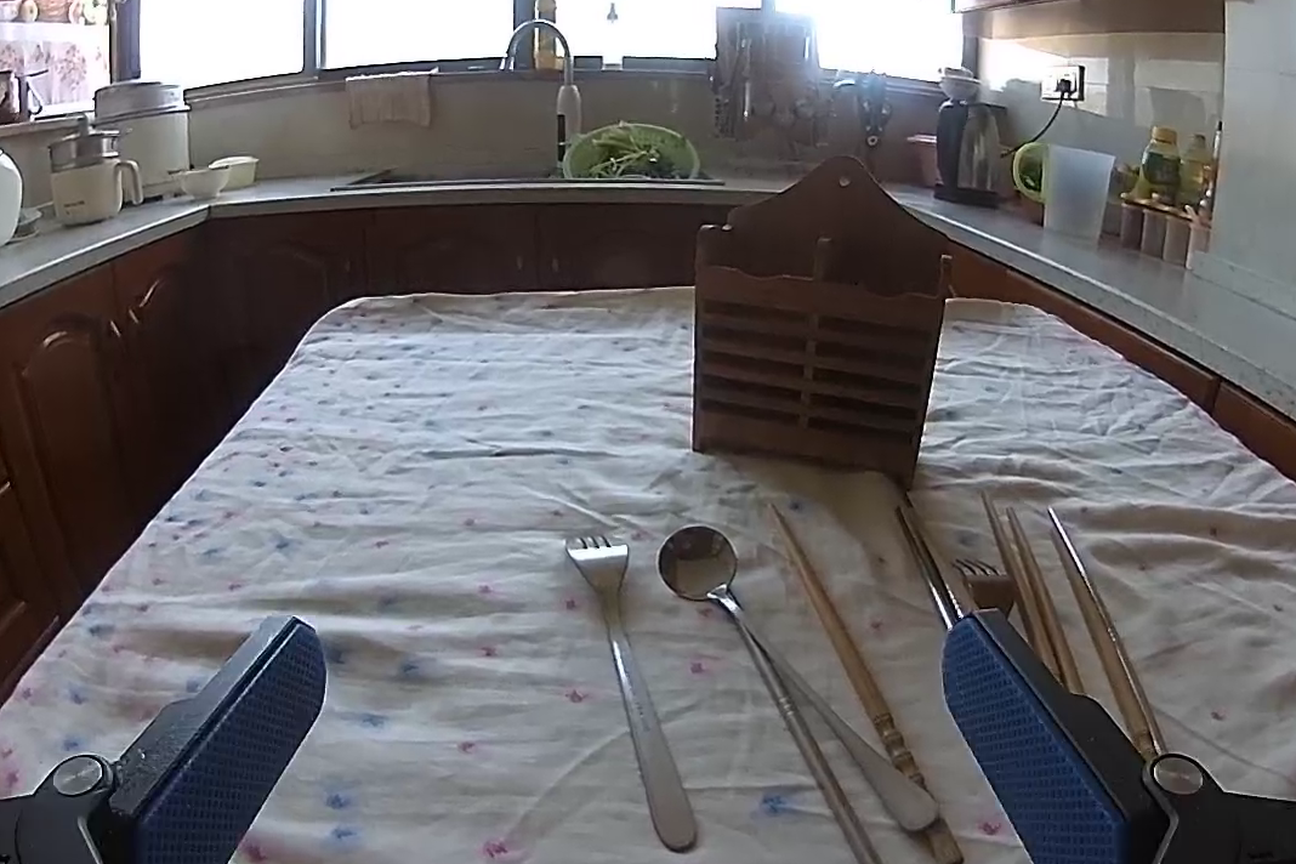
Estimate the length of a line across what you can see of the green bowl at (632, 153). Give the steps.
Actual span ≈ 29.8 cm
Edges: (566, 151), (695, 151)
Span in the image = 695 - 566 = 129 px
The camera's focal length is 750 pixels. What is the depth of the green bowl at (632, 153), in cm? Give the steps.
Depth = focal length * actual span / span in the image = 750 * 29.8 / 129 = 173.3 cm
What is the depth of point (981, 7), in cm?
143.6
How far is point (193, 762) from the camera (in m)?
0.067
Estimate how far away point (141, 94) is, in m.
1.434
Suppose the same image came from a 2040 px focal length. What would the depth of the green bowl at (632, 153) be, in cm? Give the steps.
Depth = focal length * actual span / span in the image = 2040 * 29.8 / 129 = 471.3 cm
